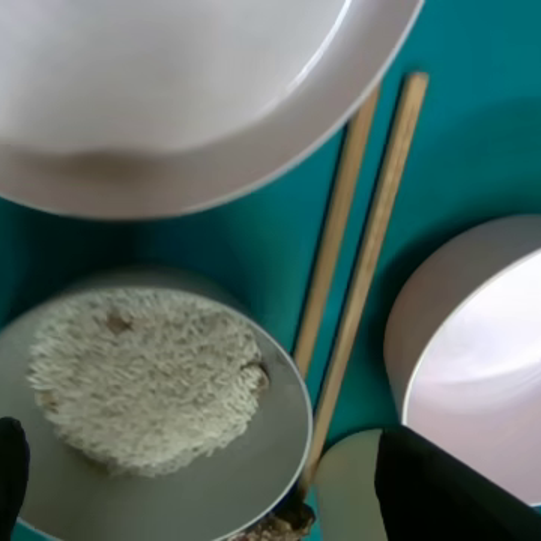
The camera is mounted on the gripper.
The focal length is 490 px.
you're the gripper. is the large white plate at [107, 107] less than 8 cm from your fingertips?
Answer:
No.
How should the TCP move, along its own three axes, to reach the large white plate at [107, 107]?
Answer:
3.2 cm to the left, 5.0 cm up, 9.9 cm forward.
